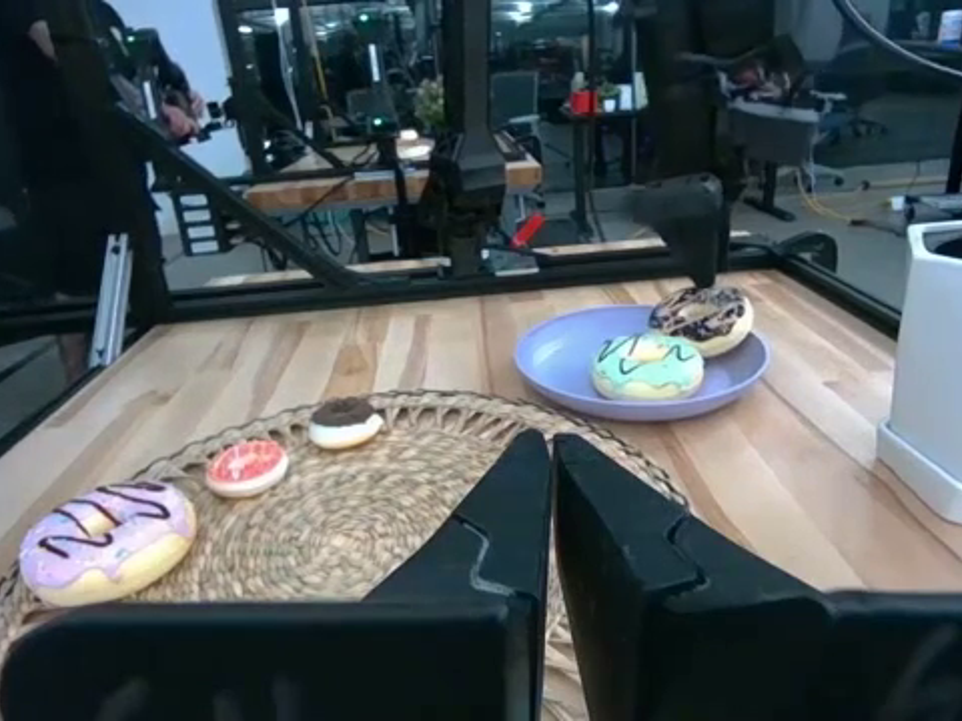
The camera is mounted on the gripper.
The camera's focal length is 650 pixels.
up-down alignment to the donut at pixel (x=107, y=543), tool frame: 6 inches down.
the donut at pixel (x=107, y=543) left or right of hand: Left.
the donut at pixel (x=107, y=543) observed depth: 13 inches.
